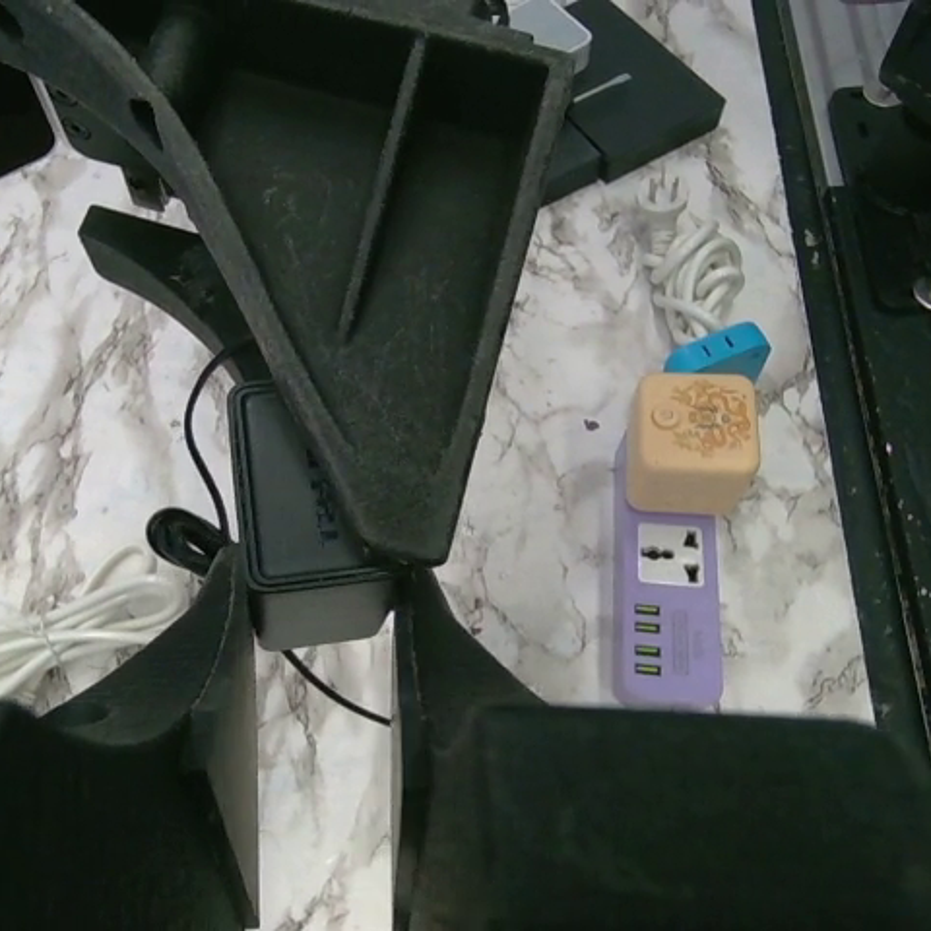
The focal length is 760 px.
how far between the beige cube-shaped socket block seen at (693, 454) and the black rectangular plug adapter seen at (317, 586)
Around 11.9 in.

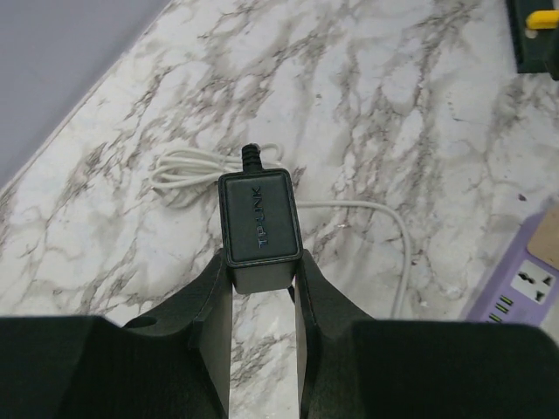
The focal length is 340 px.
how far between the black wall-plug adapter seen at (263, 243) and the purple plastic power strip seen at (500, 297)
Around 13.0 in.

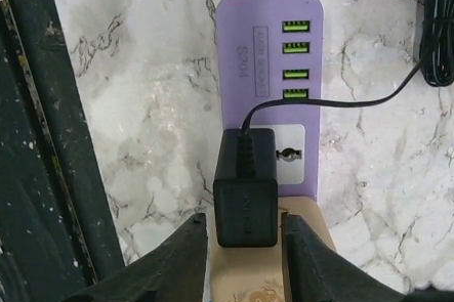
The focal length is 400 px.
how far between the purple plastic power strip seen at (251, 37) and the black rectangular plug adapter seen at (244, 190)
Around 2.9 in.

